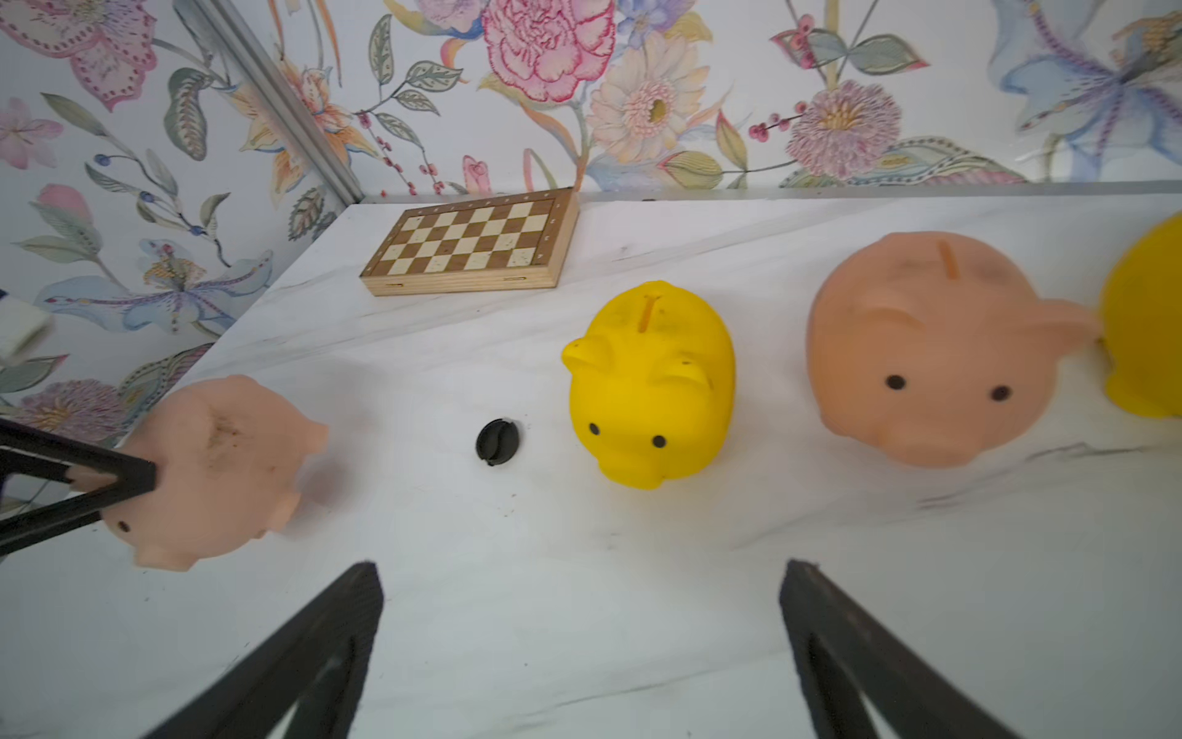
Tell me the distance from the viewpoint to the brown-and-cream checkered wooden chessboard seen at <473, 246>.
45.6 centimeters
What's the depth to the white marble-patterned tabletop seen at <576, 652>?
23.7 centimeters
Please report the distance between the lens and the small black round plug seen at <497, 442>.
32.8 centimeters
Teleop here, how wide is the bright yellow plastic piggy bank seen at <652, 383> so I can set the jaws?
9.8 centimeters
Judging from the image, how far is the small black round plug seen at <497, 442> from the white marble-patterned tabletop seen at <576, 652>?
14.5 centimeters
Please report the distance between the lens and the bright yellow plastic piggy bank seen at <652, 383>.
21.1 centimeters
